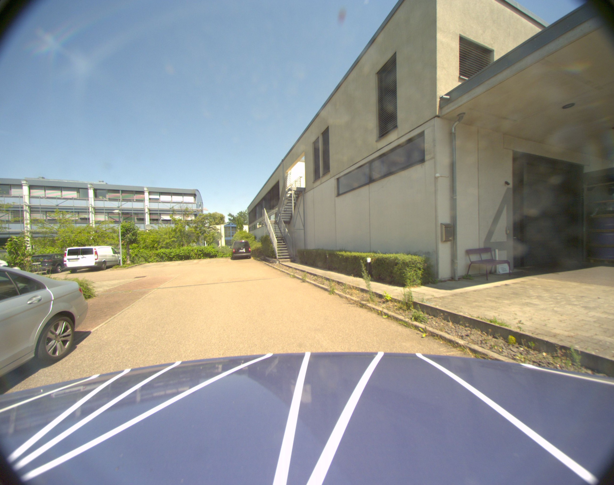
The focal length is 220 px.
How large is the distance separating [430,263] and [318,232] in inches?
314

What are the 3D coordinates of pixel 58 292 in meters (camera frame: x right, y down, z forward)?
(-4.07, 0.77, 3.51)

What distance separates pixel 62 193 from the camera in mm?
27651

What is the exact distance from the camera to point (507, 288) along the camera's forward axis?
5675 mm

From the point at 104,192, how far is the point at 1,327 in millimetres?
38700

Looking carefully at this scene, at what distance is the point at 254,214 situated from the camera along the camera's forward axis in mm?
41674

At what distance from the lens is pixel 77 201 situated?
28.1m

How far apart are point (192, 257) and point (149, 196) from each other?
51.1 feet

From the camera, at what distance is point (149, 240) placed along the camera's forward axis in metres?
22.2

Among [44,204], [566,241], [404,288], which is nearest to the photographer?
[404,288]

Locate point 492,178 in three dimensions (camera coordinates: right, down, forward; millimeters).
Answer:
(5915, -2127, 6918)

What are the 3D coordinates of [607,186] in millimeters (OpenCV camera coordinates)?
(11394, -2239, 8200)

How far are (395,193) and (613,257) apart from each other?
9.32 metres

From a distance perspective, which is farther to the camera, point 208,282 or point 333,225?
point 333,225

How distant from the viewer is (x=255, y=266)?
629 inches

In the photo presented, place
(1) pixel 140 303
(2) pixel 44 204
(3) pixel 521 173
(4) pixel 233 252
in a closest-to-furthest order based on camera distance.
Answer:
(1) pixel 140 303 < (3) pixel 521 173 < (4) pixel 233 252 < (2) pixel 44 204

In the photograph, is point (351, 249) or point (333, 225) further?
point (333, 225)

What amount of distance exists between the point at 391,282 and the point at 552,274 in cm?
582

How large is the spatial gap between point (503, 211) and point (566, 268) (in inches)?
167

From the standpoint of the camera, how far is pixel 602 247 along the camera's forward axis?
28.3ft

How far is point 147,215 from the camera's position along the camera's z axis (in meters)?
30.4

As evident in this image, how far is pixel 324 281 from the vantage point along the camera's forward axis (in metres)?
7.95

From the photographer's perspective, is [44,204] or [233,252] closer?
[233,252]
